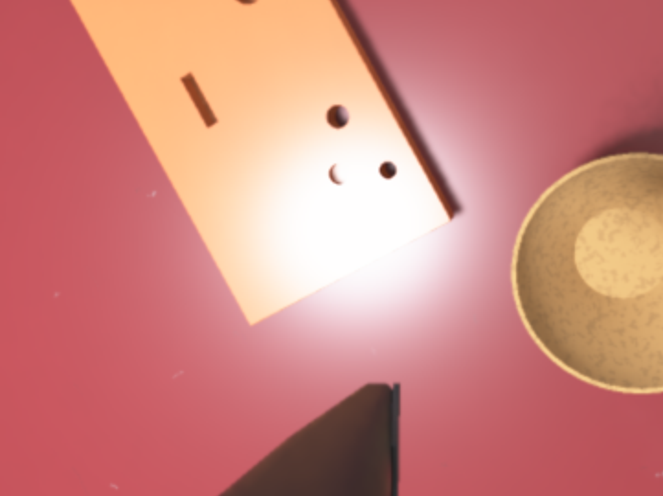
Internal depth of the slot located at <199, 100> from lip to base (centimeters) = 1
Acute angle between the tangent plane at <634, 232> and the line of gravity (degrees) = 90
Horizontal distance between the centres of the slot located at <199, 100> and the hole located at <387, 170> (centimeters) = 10
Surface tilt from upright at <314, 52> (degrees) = 90
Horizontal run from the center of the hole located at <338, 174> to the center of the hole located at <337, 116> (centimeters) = 3
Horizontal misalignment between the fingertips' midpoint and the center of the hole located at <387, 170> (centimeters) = 8
